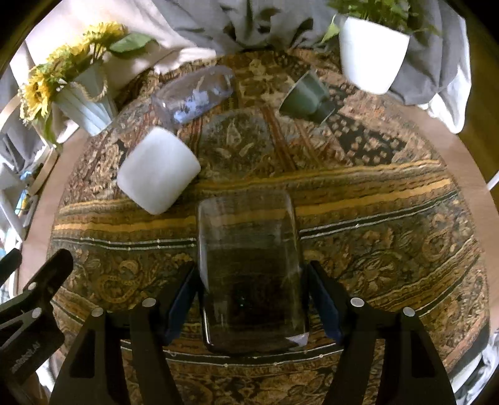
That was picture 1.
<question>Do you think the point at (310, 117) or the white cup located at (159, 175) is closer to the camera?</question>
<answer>The white cup located at (159, 175)</answer>
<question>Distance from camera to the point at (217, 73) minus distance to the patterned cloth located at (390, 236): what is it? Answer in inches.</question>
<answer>3.2 inches</answer>
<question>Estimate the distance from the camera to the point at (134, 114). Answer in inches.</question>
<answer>12.4 inches</answer>
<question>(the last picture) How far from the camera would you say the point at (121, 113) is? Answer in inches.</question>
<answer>13.3 inches</answer>
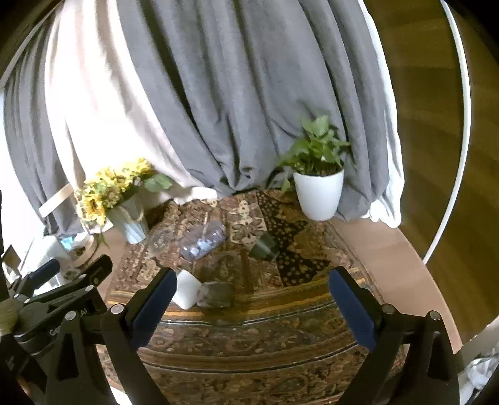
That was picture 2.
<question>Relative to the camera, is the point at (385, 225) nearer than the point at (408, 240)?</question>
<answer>No</answer>
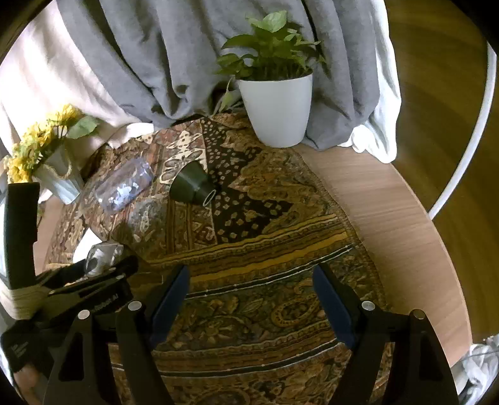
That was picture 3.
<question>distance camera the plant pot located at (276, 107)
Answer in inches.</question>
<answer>12.1 inches</answer>
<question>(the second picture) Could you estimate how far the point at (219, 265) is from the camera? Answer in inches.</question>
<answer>17.9 inches</answer>
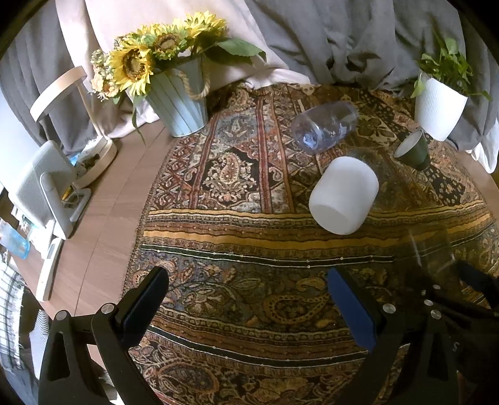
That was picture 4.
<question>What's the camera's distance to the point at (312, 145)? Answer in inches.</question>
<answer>10.6 inches</answer>
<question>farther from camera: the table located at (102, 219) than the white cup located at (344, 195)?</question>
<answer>Yes</answer>
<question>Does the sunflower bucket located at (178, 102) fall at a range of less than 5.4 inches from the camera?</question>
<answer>No</answer>
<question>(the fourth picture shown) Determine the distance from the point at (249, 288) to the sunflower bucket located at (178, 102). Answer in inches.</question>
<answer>13.8 inches</answer>
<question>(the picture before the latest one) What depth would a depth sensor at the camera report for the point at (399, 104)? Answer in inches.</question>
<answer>10.0 inches</answer>
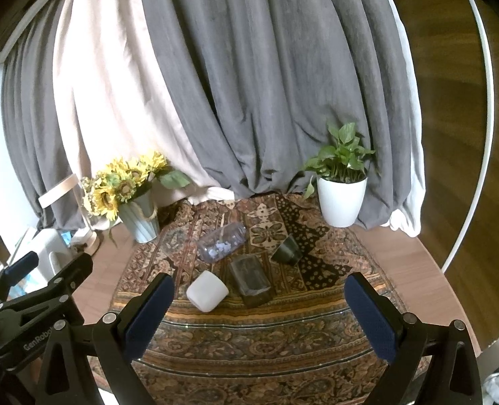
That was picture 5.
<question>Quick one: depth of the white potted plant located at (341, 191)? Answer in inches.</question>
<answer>18.5 inches</answer>
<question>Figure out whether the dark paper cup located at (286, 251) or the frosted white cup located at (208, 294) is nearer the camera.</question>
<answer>The frosted white cup</answer>
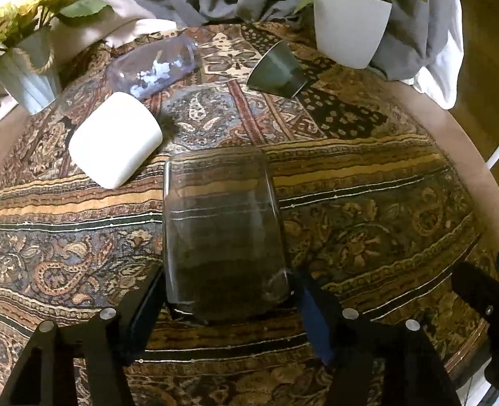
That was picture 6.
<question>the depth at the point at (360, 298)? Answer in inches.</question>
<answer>5.4 inches</answer>
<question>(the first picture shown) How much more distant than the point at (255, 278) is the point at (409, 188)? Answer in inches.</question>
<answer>2.8 inches</answer>
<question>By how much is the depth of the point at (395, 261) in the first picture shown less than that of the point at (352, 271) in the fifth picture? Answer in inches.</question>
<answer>10.6 inches</answer>
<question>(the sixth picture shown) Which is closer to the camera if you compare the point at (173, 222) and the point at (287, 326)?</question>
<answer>The point at (173, 222)</answer>
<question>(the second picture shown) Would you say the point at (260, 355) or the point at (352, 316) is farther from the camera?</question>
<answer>The point at (260, 355)</answer>
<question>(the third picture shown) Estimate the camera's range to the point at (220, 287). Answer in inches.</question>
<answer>8.6 inches</answer>
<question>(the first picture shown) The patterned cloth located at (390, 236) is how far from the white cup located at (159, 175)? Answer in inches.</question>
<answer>8.5 inches</answer>
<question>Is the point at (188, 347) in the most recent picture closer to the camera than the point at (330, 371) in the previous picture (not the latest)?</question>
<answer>Yes</answer>
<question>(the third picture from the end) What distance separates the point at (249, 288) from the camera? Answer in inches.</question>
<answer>7.4 inches</answer>
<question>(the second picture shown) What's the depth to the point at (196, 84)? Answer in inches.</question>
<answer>16.4 inches</answer>
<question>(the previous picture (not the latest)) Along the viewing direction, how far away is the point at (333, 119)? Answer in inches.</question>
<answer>19.7 inches</answer>
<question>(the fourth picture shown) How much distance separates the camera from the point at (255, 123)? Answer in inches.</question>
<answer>14.9 inches</answer>
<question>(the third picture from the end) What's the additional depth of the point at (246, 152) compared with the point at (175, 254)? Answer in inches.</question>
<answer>3.8 inches</answer>
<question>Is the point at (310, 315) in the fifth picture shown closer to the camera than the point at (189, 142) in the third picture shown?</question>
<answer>Yes</answer>
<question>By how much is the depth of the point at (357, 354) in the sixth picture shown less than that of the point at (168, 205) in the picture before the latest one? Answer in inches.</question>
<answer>25.7 inches</answer>
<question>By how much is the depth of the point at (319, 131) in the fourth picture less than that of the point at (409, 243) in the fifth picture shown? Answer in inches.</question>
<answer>7.5 inches</answer>
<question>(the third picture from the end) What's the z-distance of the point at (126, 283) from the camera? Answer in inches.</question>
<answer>8.1 inches</answer>
